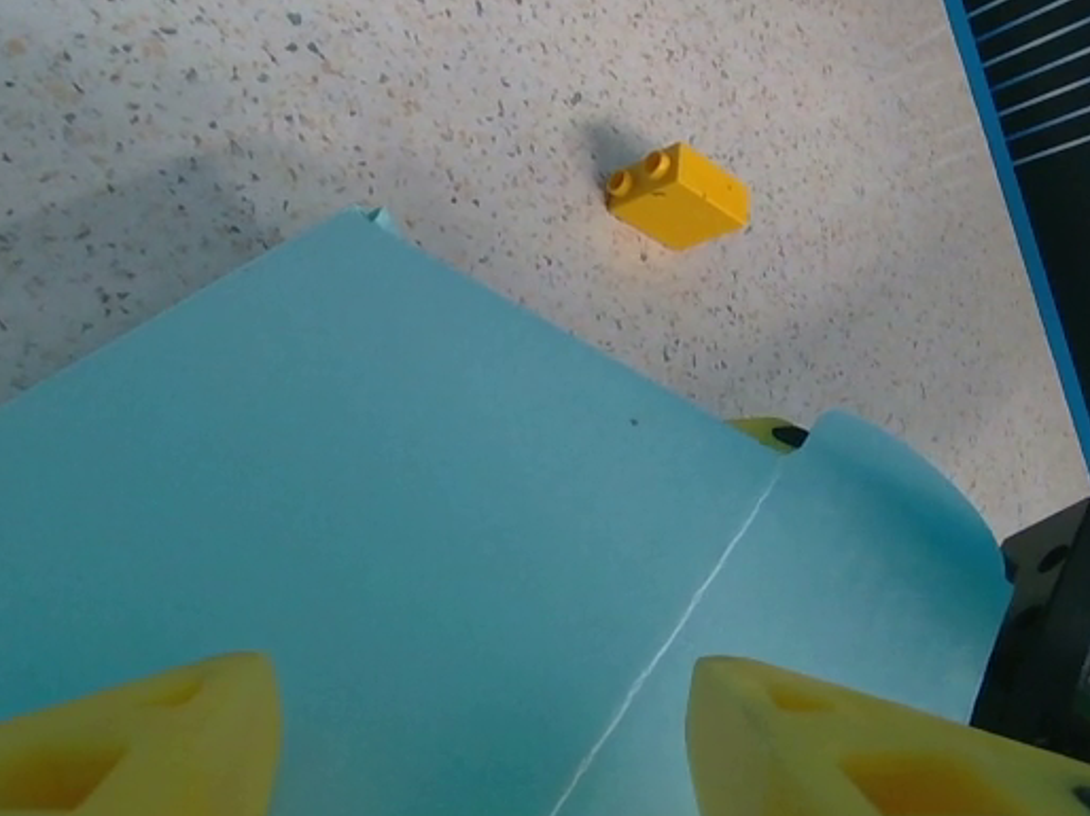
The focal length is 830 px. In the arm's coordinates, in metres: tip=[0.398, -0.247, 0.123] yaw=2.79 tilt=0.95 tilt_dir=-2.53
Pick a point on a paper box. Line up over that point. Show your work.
Paper box: pixel (344, 522)
Where the gripper would land: (377, 682)
Offset right in the image ≈ 0.002 m
Offset up in the image ≈ 0.022 m
Image right, in the arm's axes = (cos(yaw), sin(yaw)) = (cos(2.79), sin(2.79)) = (-0.939, 0.344)
Image up, in the arm's axes = (-sin(yaw), cos(yaw)) = (-0.344, -0.939)
Move = offset right × image right + offset up × image up = 0.002 × (-0.939, 0.344) + 0.022 × (-0.344, -0.939) = (-0.009, -0.020) m
Target = tip + move = (0.398, -0.247) + (-0.009, -0.020) = (0.389, -0.267) m
Distance to move = √((-0.009)² + (-0.020)²) = 0.022 m
Lined up already (within 0.02 m)? 0.022 ≥ 0.02, so no
